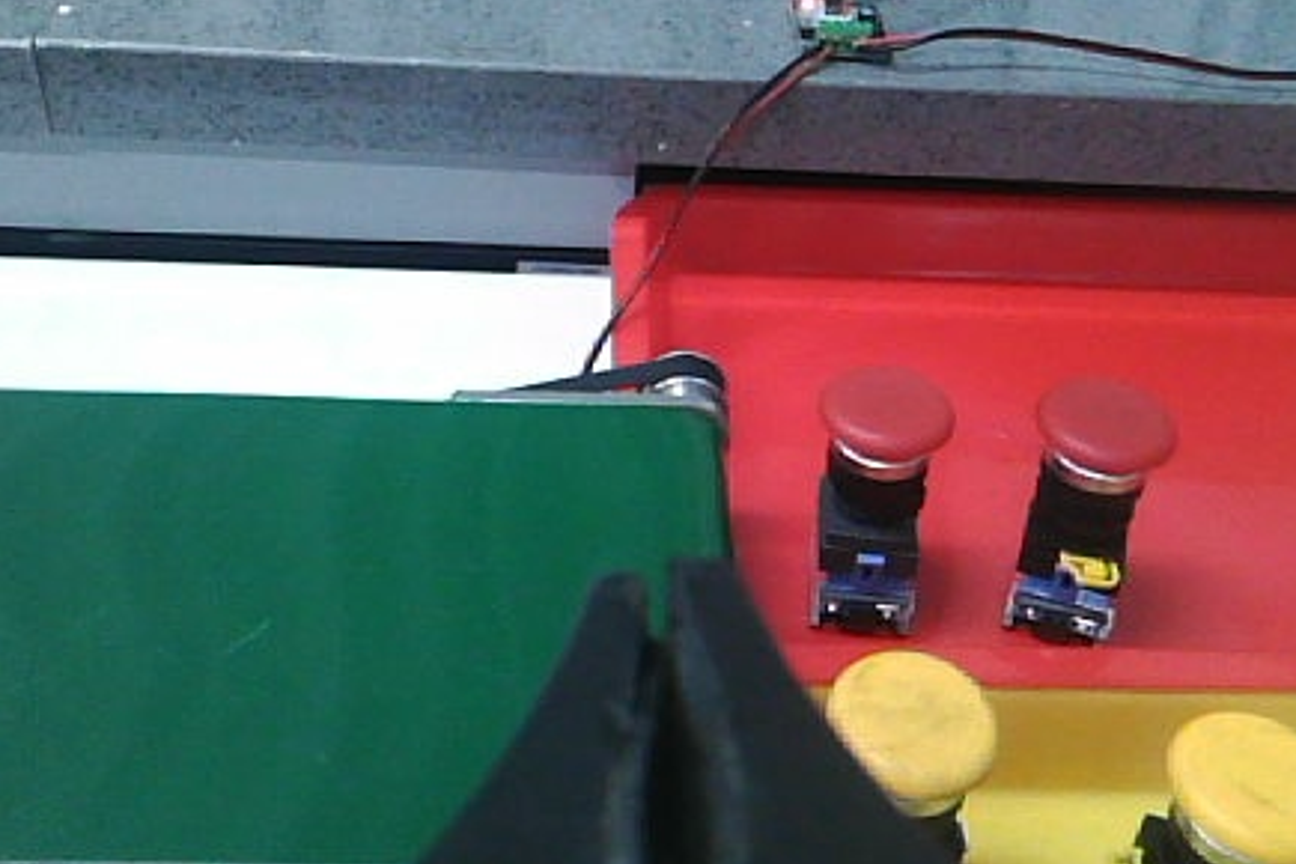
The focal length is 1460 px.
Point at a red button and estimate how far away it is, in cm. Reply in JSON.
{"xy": [886, 415], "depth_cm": 41.0}
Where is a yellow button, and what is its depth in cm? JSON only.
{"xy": [1258, 788], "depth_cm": 31.5}
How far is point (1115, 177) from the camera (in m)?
0.569
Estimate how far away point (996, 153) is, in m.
0.563
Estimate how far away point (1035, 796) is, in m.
0.400
